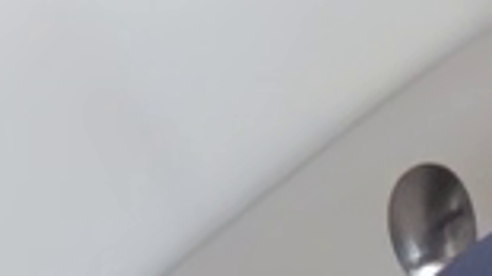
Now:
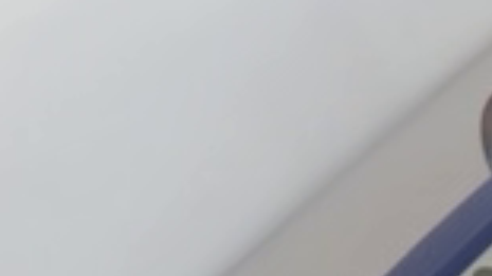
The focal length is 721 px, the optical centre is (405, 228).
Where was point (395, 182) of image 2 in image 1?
[302, 221]
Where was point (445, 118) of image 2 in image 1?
[348, 162]
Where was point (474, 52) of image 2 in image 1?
[389, 88]
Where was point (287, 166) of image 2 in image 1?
[191, 195]
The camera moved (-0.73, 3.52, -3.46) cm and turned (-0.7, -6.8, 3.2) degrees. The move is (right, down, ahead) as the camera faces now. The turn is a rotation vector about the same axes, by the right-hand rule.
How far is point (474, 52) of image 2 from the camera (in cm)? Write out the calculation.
Match in image 1: (389, 88)
Lens distortion: too large to triangulate
Estimated depth ≈ 87.7 cm
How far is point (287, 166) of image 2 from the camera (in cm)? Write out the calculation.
Match in image 1: (191, 195)
Lens distortion: too large to triangulate
Estimated depth ≈ 77.0 cm
